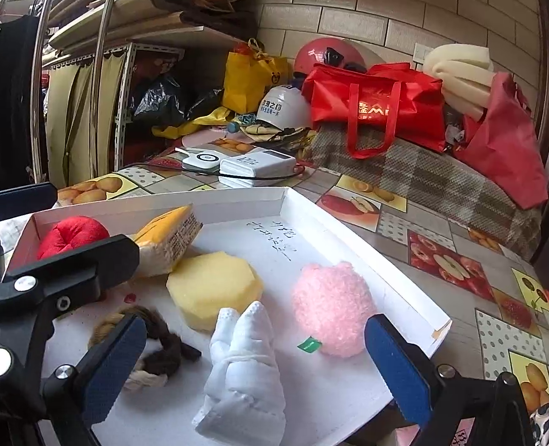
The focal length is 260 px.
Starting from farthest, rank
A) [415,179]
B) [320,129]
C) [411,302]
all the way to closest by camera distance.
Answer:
[320,129] → [415,179] → [411,302]

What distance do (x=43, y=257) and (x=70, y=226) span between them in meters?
0.032

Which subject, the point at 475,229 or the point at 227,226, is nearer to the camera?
the point at 227,226

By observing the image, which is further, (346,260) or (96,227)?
(346,260)

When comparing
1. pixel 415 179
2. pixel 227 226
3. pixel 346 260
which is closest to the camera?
pixel 346 260

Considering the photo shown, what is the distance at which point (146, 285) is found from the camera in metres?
0.189

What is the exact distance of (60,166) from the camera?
3.782ft

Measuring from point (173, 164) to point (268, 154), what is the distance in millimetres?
176

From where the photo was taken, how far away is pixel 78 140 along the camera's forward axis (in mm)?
1026

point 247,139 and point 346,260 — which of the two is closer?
point 346,260

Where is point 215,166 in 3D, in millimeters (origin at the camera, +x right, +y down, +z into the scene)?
(-102, -99, 445)

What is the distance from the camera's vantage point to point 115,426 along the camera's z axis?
90 mm

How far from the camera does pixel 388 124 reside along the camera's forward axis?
1.850ft

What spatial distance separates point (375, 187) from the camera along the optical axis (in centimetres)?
55.1

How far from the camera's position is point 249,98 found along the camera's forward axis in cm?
84.5

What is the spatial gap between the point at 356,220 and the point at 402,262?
0.105 metres

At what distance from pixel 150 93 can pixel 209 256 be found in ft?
3.137

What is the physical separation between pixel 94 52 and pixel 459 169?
4.877 feet

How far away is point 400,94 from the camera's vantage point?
1.802 ft

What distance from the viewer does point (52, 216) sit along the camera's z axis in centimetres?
18.5

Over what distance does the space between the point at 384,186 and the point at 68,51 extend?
1.597 m

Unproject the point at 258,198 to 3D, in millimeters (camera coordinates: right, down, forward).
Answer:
(-19, -29, 317)

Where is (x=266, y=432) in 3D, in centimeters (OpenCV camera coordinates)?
(-0.2, 9.8, 9.5)
